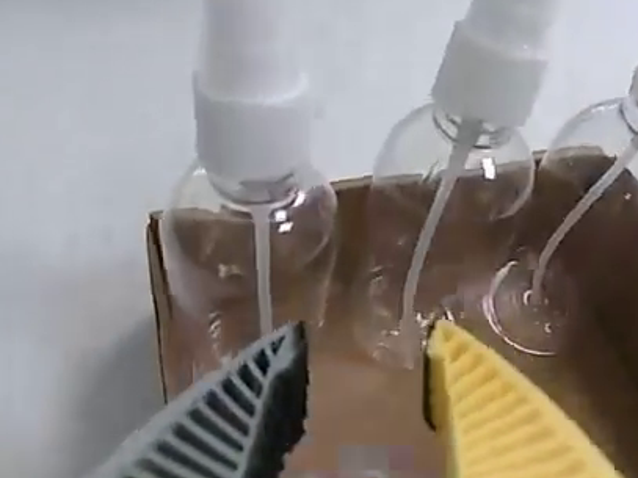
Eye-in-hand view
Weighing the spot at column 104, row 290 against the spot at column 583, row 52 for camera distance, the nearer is the spot at column 104, row 290.
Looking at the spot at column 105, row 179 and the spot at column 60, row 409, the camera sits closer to the spot at column 60, row 409.
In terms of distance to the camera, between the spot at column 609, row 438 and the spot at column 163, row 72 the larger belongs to the spot at column 163, row 72.
